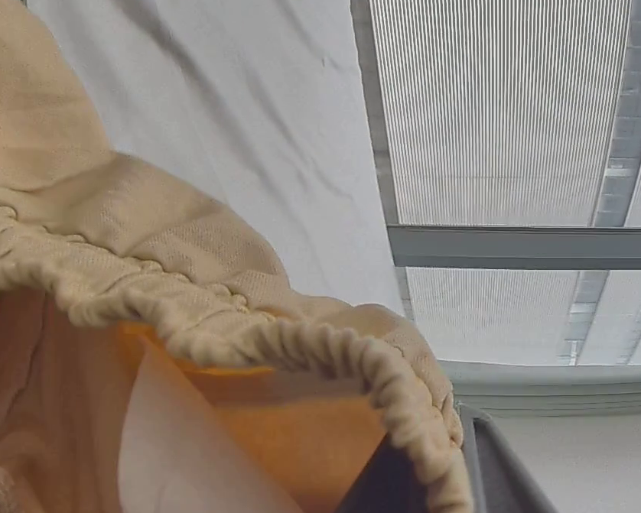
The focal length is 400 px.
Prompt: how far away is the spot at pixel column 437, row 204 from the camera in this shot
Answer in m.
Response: 1.451

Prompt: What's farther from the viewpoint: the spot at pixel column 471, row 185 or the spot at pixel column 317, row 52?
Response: spot at pixel column 471, row 185

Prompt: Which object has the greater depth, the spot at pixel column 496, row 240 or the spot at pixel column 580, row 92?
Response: spot at pixel column 496, row 240

